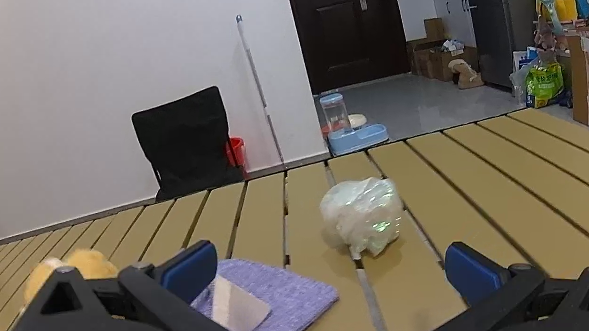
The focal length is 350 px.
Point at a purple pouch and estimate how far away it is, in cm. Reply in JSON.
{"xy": [280, 298], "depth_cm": 24.3}
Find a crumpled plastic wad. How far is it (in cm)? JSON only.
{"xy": [362, 215], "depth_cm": 25.8}
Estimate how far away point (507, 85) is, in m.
2.40
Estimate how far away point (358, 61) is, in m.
3.88
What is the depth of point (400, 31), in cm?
381.7
